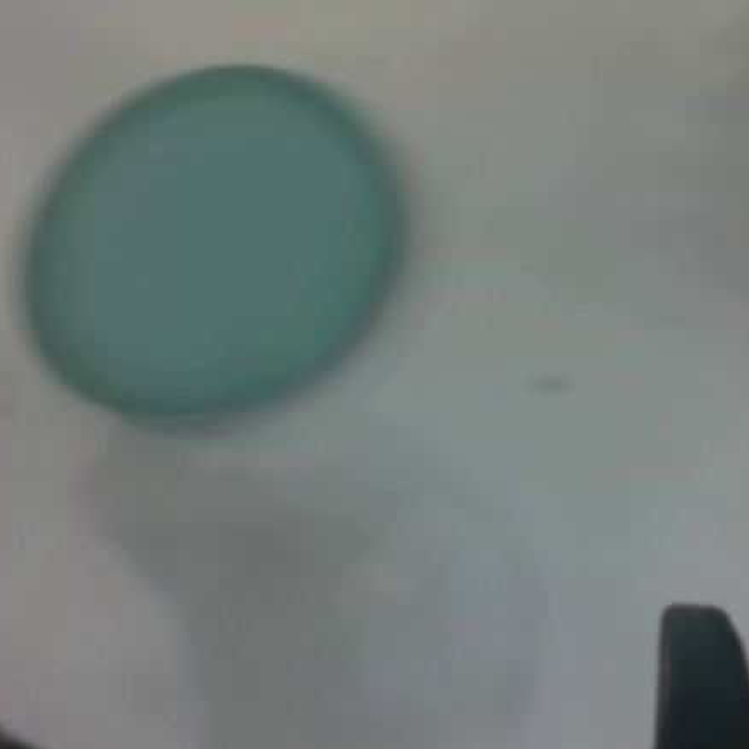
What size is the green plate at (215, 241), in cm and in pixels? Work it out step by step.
True span ≈ 19.7 cm
Opposite edges: (48, 359), (370, 136)
Span in pixels = √((370 − 48)² + (359 − 136)²) = 392 px
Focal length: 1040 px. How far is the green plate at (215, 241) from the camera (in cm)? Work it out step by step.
Depth = focal length × true span / span in pixels = 1040 × 19.7 / 392 = 52.3 cm
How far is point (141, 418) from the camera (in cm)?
50.5
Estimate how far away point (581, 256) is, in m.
0.494
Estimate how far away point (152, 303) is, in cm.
53.7
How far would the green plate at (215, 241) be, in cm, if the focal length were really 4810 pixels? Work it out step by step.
Depth = focal length × true span / span in pixels = 4810 × 19.7 / 392 = 241.7 cm
